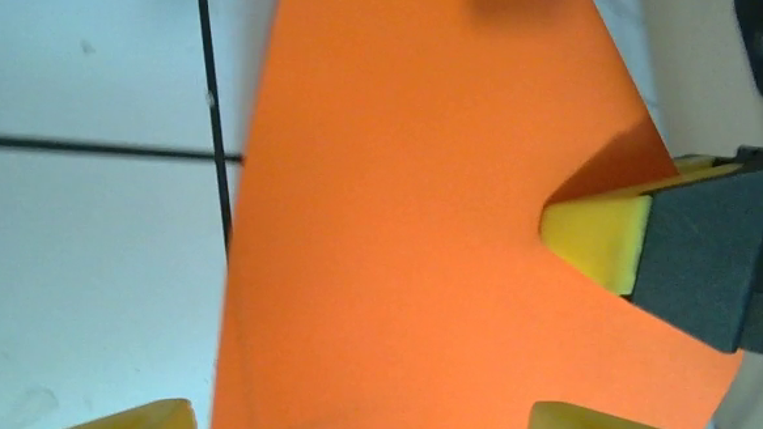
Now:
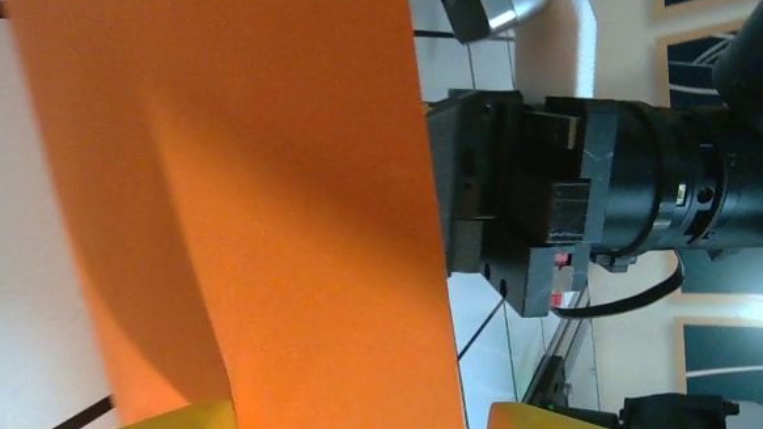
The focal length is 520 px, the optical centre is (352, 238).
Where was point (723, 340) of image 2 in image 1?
out of view
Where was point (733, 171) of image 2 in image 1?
out of view
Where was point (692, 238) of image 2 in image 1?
out of view
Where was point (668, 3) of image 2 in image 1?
out of view
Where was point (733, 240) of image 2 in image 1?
out of view
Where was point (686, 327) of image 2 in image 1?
out of view
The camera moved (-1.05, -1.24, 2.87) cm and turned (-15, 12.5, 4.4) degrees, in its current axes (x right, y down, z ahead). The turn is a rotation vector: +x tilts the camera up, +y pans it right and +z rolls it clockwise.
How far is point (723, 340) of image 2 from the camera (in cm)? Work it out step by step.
Match in image 1: out of view, so can't triangulate
Depth by eye ≈ 65.1 cm
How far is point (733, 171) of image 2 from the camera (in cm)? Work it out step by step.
Match in image 1: out of view, so can't triangulate
Depth by eye ≈ 17.8 cm
